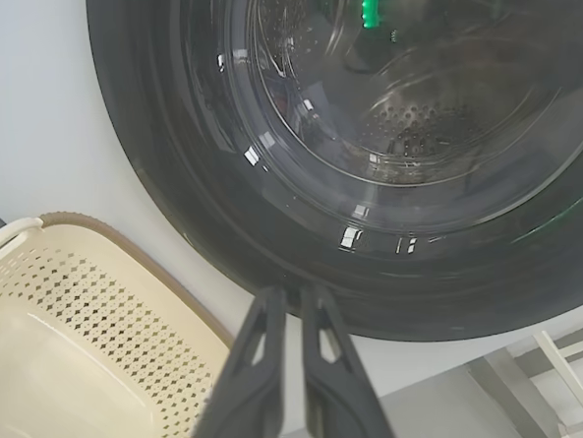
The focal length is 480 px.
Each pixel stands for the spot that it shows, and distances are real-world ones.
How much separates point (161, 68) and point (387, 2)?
201 millimetres

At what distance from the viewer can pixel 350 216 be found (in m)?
0.46

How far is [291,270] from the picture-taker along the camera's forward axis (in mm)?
446

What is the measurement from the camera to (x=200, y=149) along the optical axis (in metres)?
0.45

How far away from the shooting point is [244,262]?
0.46m

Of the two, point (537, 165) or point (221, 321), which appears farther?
point (221, 321)

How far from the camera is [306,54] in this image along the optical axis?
1.454 feet

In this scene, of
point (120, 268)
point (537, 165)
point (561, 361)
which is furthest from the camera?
point (561, 361)

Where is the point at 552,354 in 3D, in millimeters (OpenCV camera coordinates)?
(717, 374, 1272)

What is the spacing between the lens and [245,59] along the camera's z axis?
0.44m

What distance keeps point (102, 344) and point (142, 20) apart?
36.4 centimetres

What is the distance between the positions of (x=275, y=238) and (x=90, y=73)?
23.8 centimetres

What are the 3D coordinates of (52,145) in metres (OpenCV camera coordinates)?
(-0.251, -0.077, 0.516)

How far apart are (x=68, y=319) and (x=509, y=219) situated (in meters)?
0.48

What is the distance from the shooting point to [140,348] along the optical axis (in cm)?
56.7

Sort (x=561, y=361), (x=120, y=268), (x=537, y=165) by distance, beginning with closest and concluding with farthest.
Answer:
(x=537, y=165) → (x=120, y=268) → (x=561, y=361)

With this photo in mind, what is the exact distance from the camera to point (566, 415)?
1375 millimetres

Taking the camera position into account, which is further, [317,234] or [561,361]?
[561,361]

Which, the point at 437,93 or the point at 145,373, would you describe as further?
the point at 145,373

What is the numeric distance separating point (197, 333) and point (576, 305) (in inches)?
15.16

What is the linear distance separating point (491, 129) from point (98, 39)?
35.4 centimetres

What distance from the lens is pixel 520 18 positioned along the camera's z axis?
37.9 cm

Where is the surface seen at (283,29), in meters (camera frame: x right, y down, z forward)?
(-0.006, -0.167, 0.435)
